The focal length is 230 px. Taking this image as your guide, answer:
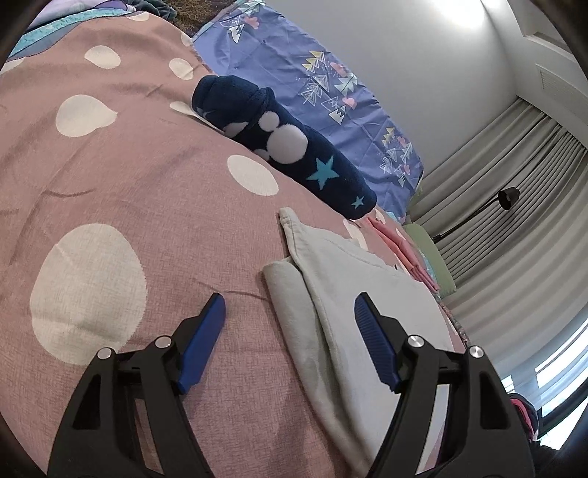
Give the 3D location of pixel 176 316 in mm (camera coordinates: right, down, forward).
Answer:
(-55, 37, 94)

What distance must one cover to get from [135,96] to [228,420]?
328mm

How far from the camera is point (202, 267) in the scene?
0.123 m

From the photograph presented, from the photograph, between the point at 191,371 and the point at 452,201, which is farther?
the point at 452,201

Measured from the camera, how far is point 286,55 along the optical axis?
0.725 m

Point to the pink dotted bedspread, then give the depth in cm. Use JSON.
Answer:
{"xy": [128, 205], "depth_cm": 11.0}

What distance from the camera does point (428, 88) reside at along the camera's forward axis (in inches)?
41.01

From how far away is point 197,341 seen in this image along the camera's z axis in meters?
0.077

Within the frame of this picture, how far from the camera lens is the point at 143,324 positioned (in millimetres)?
80

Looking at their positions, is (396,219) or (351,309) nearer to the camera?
(351,309)

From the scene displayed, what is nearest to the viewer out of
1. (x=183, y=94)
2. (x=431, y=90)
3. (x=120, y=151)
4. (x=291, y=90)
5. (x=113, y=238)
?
(x=113, y=238)

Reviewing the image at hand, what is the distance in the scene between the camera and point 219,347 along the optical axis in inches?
3.91

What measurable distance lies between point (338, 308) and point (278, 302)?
0.049 meters

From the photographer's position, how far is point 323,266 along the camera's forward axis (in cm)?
18.5

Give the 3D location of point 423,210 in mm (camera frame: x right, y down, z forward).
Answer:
(1025, -222, 1556)

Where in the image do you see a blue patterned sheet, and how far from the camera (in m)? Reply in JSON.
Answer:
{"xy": [312, 92], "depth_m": 0.837}

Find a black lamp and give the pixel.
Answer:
[508,198]

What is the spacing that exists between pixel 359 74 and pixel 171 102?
112.5 cm

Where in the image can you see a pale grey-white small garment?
(352,294)

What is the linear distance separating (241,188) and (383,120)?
3.844 feet

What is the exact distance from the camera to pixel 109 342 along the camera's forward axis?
65 millimetres
